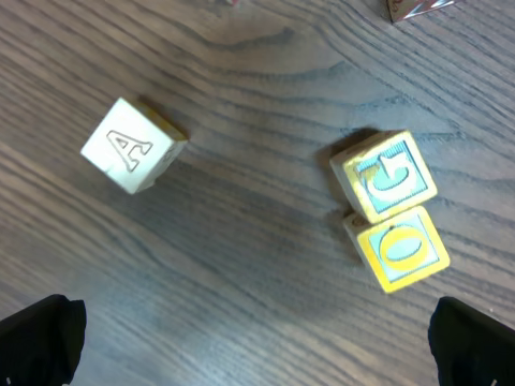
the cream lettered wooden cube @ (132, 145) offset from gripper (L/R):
left: 4.6cm
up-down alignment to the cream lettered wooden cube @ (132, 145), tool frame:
up: 2.6cm
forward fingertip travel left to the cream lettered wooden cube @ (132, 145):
7.0cm
